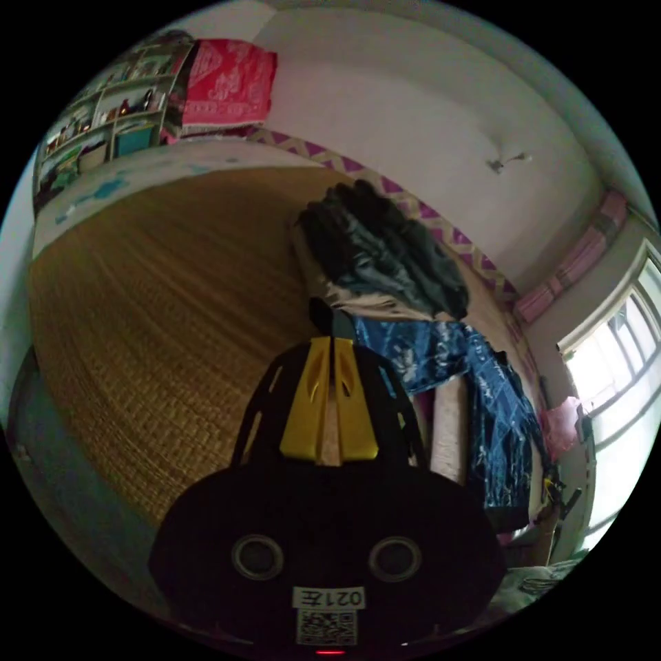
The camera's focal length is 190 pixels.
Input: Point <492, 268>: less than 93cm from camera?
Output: no
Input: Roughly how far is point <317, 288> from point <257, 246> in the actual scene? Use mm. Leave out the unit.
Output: 201
